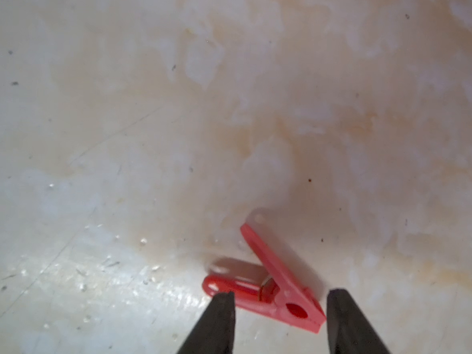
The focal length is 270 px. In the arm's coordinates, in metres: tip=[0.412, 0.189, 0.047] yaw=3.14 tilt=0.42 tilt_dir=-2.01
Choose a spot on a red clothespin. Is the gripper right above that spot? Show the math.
Red clothespin: pixel (282, 299)
Spot straight below the gripper: (278, 280)
Error right in the picture ≈ 0.001 m
Error up in the picture ≈ -0.010 m
Picture right, in the arm's axes = (cos(yaw), sin(yaw)) = (cos(3.14), sin(3.14)) = (-1.000, 0.002)
Picture up, in the arm's axes = (-sin(yaw), cos(yaw)) = (-0.002, -1.000)
Move = error right * picture right + error up * picture up = 0.001 * (-1.000, 0.002) + (-0.010) * (-0.002, -1.000) = (-0.001, 0.010) m
Goal = tip + move = (0.412, 0.189) + (-0.001, 0.010) = (0.411, 0.199) m
Distance to move = sqrt((-0.001)^2 + 0.010^2) = 0.010 m
Lined up (within 0.02 m)? 0.010 < 0.02, so yes
